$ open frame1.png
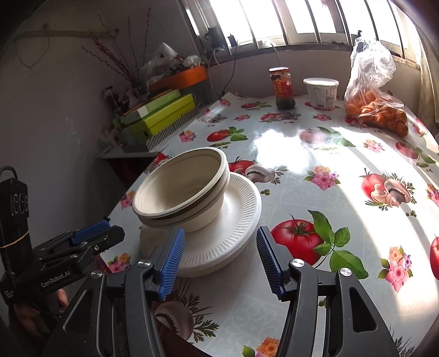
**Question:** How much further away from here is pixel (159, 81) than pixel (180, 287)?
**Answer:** approx. 485 millimeters

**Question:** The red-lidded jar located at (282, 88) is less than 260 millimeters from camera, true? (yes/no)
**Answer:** no

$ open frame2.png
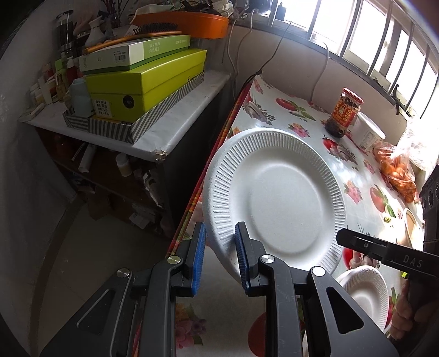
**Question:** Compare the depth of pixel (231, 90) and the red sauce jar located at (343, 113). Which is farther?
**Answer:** pixel (231, 90)

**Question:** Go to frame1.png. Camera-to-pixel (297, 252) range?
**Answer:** approx. 162 millimeters

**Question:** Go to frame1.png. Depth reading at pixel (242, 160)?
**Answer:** approx. 323 millimeters

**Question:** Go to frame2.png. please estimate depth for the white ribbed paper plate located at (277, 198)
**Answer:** approx. 157 millimeters

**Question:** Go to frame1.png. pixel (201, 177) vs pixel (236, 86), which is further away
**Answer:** pixel (236, 86)

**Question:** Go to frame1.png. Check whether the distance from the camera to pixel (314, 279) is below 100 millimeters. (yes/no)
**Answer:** yes

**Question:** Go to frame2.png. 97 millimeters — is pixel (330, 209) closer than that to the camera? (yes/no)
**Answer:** no

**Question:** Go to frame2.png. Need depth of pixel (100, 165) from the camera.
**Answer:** approx. 524 millimeters

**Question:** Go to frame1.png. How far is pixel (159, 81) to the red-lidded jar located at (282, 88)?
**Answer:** approx. 570 millimeters

